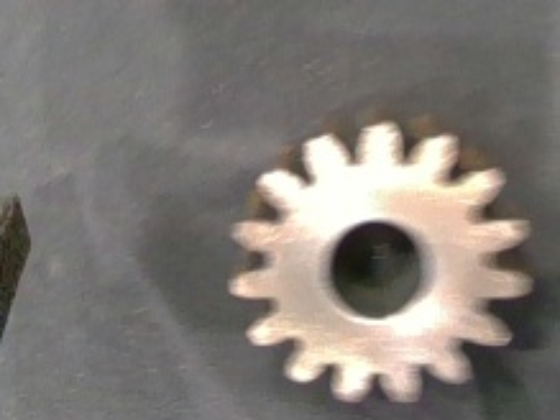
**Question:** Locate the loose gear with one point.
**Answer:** (384, 265)

